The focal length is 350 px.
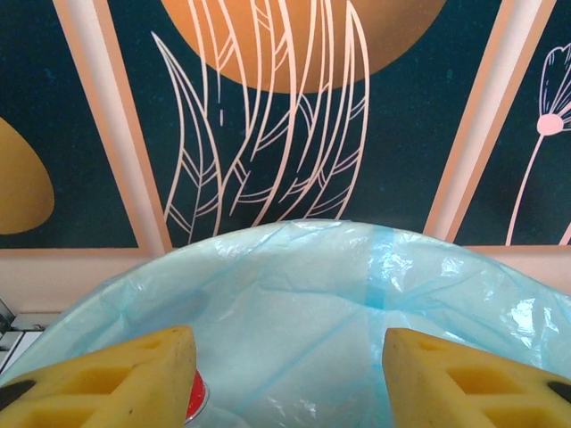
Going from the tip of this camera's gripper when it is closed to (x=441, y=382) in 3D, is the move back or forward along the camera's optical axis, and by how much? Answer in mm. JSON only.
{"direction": "back", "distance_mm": 30}

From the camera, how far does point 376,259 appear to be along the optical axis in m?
0.188

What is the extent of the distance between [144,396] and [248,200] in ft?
1.096

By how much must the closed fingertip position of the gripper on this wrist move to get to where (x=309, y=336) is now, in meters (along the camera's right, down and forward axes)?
(0.014, 0.040, 0.122)

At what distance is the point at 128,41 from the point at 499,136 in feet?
1.159

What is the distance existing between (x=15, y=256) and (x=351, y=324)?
44.7 centimetres

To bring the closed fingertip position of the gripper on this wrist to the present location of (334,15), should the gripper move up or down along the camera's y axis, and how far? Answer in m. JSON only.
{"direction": "up", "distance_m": 0.194}

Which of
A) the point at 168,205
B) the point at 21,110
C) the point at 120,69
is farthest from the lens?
the point at 168,205

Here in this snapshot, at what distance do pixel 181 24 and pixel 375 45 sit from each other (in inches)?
6.28

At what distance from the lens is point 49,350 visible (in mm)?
137

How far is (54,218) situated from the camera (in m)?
0.405

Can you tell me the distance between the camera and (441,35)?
11.37 inches

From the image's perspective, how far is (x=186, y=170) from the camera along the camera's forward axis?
1.208 feet

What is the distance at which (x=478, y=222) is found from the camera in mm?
420

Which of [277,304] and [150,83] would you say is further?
[150,83]

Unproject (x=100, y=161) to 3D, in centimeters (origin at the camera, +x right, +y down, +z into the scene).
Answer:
(-18.8, -5.6, 36.0)

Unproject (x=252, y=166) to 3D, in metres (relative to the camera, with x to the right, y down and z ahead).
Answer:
(-0.032, -0.052, 0.366)

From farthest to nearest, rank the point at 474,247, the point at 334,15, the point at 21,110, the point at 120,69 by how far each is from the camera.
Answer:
1. the point at 474,247
2. the point at 21,110
3. the point at 120,69
4. the point at 334,15

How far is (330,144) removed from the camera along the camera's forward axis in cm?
35.1

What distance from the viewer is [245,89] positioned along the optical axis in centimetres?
31.5

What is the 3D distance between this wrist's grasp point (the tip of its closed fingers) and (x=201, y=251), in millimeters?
96

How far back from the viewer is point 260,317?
0.212m

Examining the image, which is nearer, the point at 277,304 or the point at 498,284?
the point at 498,284

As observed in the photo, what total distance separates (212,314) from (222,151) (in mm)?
195

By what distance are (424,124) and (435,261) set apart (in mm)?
205

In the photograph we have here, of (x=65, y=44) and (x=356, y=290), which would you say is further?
(x=65, y=44)

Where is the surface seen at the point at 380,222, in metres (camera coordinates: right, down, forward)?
(0.114, 0.008, 0.418)
